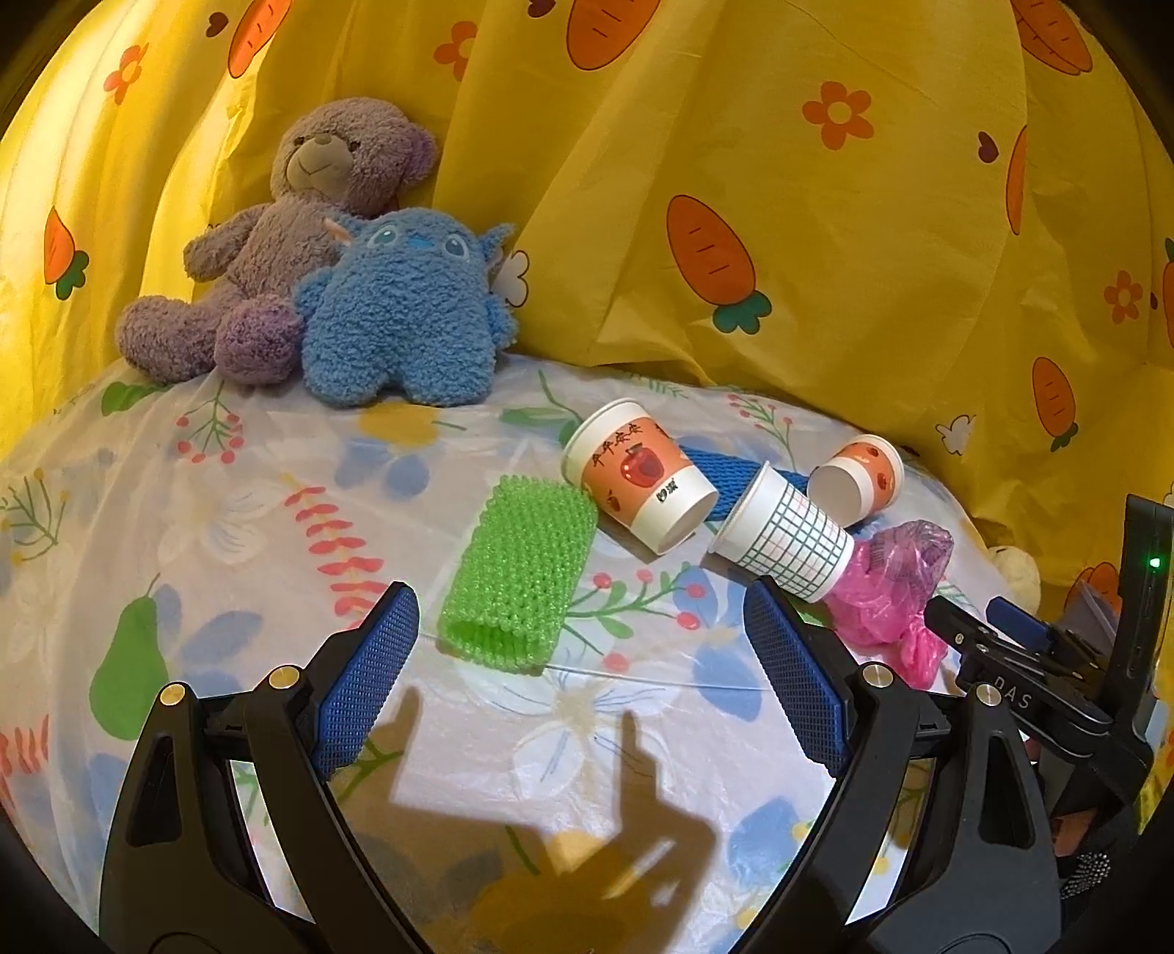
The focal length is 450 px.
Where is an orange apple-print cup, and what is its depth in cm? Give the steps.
Pixel: (621, 459)
Edge pixels: (604, 511), (674, 441)
Span in the image = sqrt((674 - 604)**2 + (511 - 441)**2) = 99 px
Physical span ~ 5.9 cm
Depth = focal length * physical span / span in the image = 450 * 5.9 / 99 = 26.8 cm
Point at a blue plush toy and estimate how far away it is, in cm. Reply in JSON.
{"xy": [405, 312], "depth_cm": 31.8}
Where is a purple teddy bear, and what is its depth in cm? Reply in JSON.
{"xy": [348, 153], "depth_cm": 32.9}
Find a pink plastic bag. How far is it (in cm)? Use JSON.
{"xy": [878, 601], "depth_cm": 21.1}
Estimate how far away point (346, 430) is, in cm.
29.7
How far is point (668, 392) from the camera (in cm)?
44.0
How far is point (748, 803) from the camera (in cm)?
14.5
